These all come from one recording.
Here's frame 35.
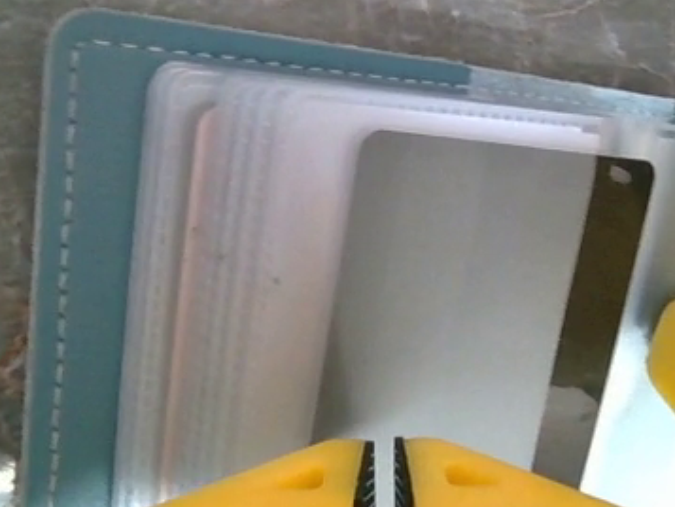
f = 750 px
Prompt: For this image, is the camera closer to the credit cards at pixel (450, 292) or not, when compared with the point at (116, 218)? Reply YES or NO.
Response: NO

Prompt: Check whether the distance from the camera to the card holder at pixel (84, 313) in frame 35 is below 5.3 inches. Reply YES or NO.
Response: YES

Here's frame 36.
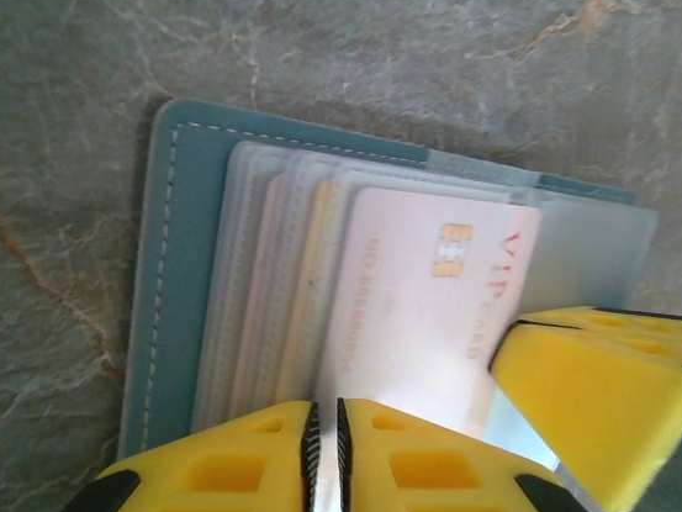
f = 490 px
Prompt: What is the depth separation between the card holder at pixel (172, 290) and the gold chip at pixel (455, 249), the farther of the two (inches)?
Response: 0.8 inches

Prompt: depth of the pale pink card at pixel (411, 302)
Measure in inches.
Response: 3.9 inches

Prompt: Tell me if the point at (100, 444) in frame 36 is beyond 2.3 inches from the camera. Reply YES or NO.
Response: YES

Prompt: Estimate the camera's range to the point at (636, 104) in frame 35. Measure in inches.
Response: 4.9 inches

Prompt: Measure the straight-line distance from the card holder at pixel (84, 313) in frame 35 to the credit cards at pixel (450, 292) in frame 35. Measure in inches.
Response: 2.2 inches

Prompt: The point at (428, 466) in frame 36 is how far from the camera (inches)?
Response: 2.8 inches

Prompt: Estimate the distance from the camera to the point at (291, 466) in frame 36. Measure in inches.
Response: 2.6 inches

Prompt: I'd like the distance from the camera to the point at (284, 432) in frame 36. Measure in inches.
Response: 3.0 inches

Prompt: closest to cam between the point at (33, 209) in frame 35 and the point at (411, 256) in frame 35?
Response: the point at (33, 209) in frame 35

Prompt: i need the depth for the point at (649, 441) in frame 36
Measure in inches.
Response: 3.8 inches

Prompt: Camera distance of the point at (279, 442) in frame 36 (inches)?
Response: 2.8 inches

